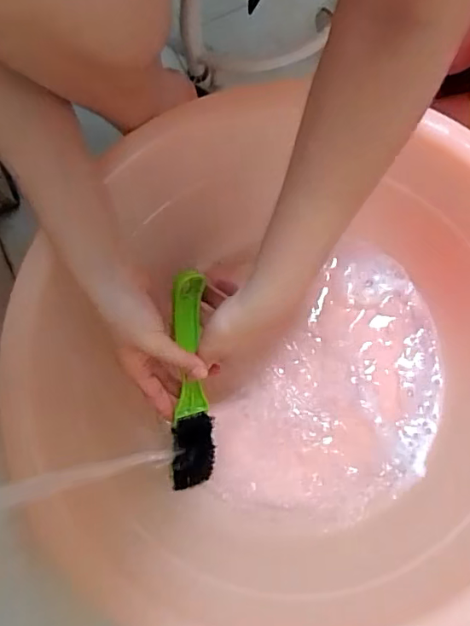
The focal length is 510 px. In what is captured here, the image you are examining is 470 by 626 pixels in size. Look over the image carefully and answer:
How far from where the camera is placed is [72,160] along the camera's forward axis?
1.289ft

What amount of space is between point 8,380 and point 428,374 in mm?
411

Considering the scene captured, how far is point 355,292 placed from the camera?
566mm

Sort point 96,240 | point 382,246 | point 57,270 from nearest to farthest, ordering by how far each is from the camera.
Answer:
1. point 96,240
2. point 57,270
3. point 382,246

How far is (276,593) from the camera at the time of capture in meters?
0.43

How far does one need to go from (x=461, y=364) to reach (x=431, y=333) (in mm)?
57

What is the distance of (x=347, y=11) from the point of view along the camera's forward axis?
273 millimetres

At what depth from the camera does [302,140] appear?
0.33 metres

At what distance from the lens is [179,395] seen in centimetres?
48.6

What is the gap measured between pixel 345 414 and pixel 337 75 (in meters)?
0.36

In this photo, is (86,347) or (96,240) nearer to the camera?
(96,240)

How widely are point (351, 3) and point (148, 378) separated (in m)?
0.32

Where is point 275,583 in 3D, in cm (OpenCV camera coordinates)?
(3.6, 24.0, 43.7)

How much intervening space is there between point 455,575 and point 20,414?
35.9 cm

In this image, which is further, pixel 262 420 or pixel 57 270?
pixel 262 420

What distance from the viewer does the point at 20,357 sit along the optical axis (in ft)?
1.35

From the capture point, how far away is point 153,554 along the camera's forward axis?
0.44m

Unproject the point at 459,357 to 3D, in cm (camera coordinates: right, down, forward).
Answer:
(23.0, 4.7, 50.2)

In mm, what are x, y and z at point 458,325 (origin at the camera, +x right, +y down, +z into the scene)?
(231, 14, 507)

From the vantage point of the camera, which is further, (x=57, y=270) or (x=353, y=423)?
(x=353, y=423)

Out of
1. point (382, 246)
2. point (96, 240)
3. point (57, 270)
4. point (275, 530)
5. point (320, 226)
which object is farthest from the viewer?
point (382, 246)

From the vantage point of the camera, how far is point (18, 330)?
1.365ft

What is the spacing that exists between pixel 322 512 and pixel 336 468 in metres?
0.05
